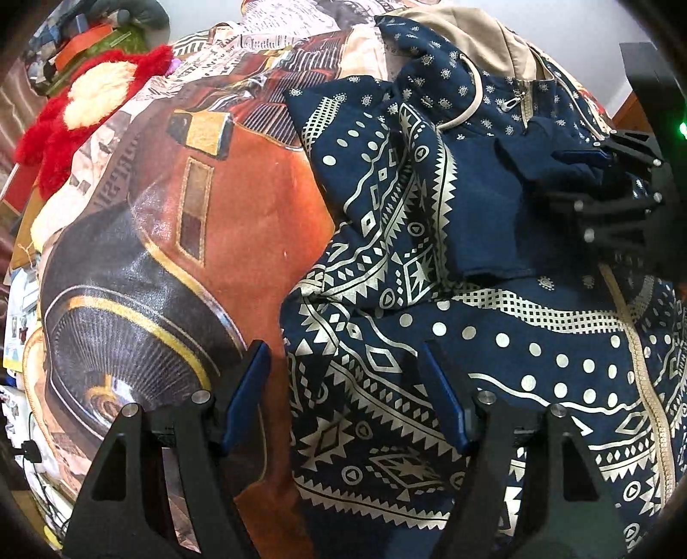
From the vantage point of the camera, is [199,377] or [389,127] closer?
[199,377]

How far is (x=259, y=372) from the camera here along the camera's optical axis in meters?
0.094

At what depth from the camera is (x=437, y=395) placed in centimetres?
8.4

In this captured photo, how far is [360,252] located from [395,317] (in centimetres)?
4.0

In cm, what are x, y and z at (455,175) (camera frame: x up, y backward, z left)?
(6.0, -13.8, -6.5)

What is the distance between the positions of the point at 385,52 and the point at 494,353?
28.7 centimetres

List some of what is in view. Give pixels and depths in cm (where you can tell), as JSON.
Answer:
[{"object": "navy hooded jacket", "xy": [493, 352], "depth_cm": 11.7}, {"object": "sleeve", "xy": [378, 206], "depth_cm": 14.8}, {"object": "red plush toy", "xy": [86, 112]}, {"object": "tan-lined hood", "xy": [472, 30]}]

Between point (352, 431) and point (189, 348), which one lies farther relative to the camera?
point (352, 431)

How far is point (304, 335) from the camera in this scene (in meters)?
0.120

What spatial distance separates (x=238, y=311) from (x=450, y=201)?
121 mm

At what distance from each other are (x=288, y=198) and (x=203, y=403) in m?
0.107

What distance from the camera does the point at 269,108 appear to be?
5.84 inches

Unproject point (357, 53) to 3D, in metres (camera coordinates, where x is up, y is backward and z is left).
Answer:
(0.228, -0.198, -0.013)

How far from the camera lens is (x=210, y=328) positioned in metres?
0.099

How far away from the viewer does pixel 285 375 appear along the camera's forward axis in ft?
0.389

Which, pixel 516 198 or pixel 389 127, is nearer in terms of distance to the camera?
pixel 516 198

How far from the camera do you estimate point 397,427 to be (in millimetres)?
114

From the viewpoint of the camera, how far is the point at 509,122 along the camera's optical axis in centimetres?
18.7
